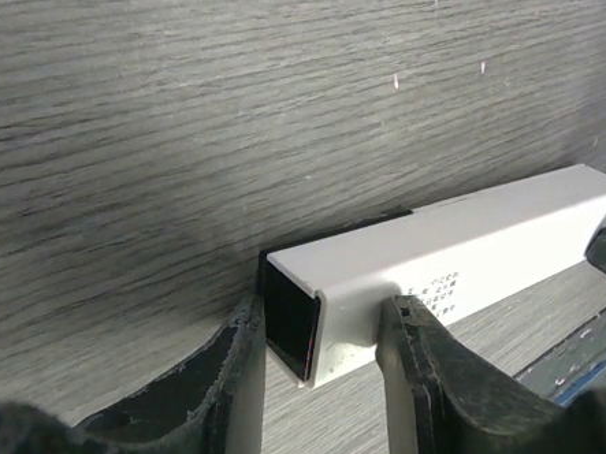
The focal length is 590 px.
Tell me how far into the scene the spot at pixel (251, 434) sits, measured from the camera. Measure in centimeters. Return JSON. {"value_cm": 11.3}
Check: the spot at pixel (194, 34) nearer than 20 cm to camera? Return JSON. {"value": true}
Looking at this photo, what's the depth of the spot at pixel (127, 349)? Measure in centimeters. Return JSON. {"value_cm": 13.4}
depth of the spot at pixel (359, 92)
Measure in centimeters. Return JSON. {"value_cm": 14.1}
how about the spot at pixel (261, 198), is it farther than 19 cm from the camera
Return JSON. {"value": false}
